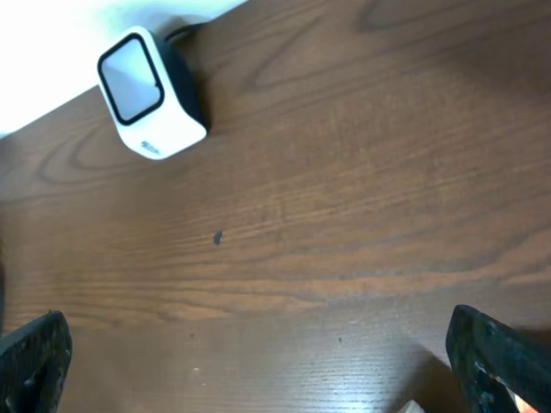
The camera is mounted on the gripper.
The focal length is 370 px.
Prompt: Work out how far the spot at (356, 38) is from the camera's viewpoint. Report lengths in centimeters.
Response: I'd estimate 36.8 centimeters.

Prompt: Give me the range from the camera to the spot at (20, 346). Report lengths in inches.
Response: 2.9 inches, roughly.

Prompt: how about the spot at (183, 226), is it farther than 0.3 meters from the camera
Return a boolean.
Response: True

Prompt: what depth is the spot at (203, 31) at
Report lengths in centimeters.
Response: It's 45.8 centimeters away.

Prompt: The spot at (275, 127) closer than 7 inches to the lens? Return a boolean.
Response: False

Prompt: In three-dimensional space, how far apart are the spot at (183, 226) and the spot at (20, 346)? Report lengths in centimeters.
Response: I get 36.5 centimeters.

